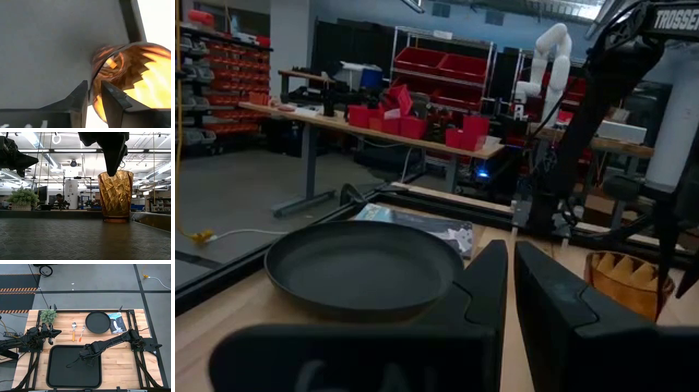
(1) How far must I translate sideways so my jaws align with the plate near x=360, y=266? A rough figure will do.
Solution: 19 centimeters to the left
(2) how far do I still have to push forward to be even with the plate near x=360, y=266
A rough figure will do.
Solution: 34 centimeters
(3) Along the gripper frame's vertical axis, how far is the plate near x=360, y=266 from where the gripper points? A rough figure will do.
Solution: 20 centimeters down
